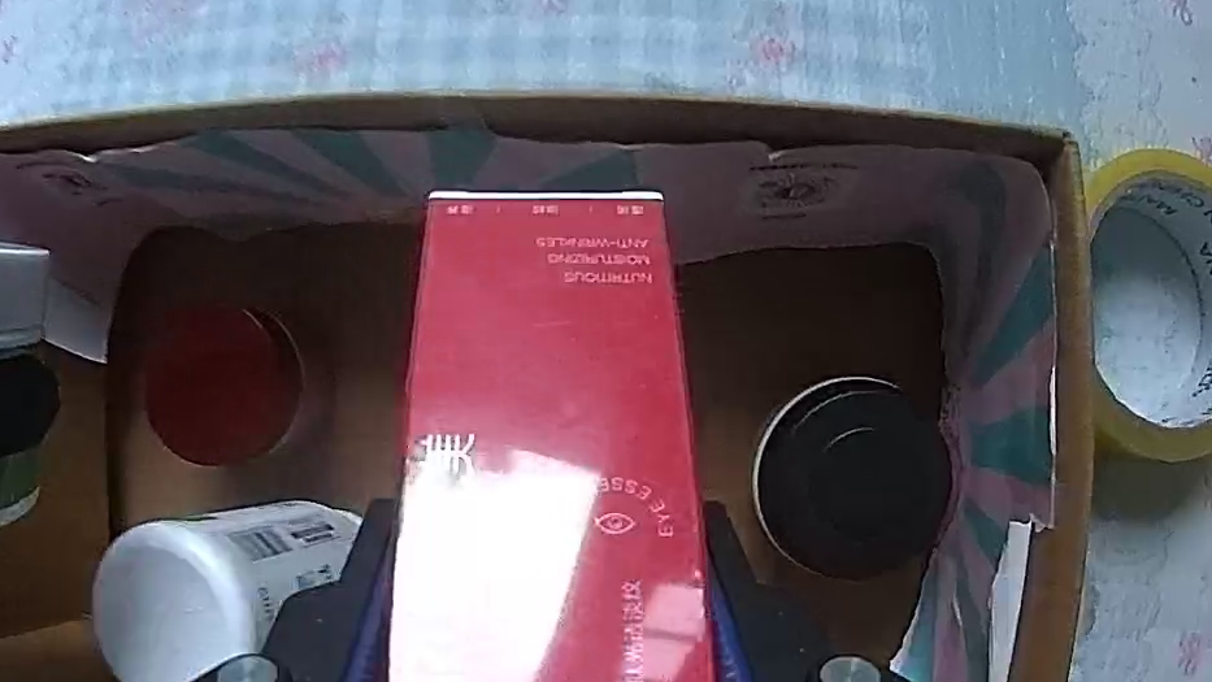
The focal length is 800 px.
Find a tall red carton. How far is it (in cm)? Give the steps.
Pixel: (554, 528)
Opposite edges: (400, 524), (700, 524)
Span in the image = 700 - 400 = 300 px
Real span ~ 3.8 cm
Distance = focal length * real span / span in the image = 800 * 3.8 / 300 = 10.1 cm
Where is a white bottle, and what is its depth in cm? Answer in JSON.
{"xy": [190, 593], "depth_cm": 16.2}
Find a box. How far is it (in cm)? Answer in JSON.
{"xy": [515, 118], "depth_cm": 16.9}
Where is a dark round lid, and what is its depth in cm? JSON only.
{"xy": [852, 476], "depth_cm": 19.1}
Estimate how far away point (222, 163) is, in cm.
20.9
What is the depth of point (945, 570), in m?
0.199
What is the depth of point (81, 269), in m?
0.258
